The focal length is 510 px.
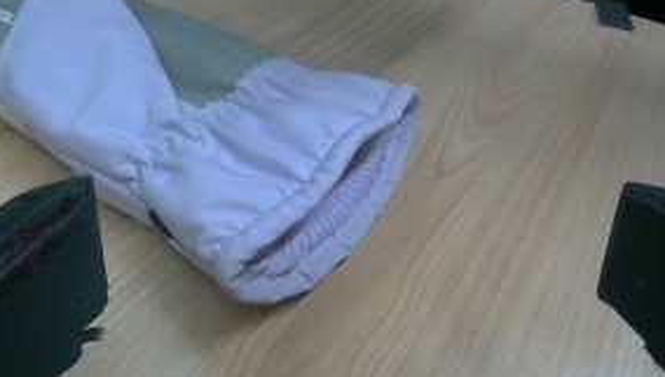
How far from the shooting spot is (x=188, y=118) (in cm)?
17.3

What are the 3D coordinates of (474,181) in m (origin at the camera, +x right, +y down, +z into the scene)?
(0.058, -0.003, 0.213)

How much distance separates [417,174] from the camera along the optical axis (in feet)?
0.695

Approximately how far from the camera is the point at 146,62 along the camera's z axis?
0.184 metres

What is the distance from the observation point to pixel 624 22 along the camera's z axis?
341mm

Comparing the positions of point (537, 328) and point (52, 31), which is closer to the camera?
point (537, 328)

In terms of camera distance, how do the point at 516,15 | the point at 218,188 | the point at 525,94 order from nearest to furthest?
1. the point at 218,188
2. the point at 525,94
3. the point at 516,15

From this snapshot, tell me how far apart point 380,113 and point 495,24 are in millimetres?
193

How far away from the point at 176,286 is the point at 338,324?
0.052 metres

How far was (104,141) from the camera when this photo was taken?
0.158m

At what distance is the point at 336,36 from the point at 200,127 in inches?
5.78

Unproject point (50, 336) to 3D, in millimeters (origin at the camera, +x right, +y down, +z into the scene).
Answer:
(-39, 21, 69)

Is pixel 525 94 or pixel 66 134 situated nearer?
pixel 66 134

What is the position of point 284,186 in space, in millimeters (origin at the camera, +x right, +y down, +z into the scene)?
(-14, -1, 143)

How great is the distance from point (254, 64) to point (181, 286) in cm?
9.2

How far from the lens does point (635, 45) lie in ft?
1.062

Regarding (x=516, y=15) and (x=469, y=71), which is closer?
(x=469, y=71)

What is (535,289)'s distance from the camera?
175 millimetres

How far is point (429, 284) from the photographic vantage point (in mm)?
171

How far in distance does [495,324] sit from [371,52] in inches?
6.64

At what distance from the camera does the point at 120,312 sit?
0.150m

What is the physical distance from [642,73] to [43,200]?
322 mm

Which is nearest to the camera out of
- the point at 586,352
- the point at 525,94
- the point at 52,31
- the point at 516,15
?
the point at 586,352
